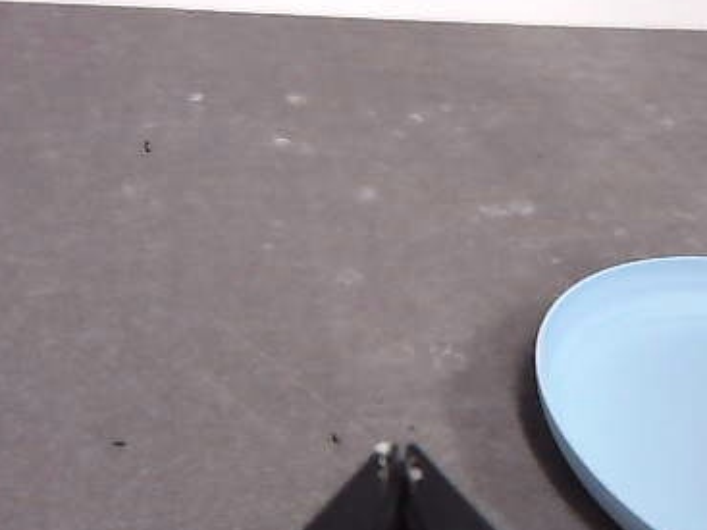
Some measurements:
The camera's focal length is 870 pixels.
Q1. What distance separates pixel x=245, y=53 from the camera? Roughly is fine. Write numbers in words.
A1. sixty-six centimetres

Q2. distance from camera to pixel x=133, y=149? Roughly is fine. Write numbers in words.
A2. fifty centimetres

Q3. How far back from the lens is pixel x=114, y=303? Roughly is fine. Write numbers in words.
A3. thirty-seven centimetres

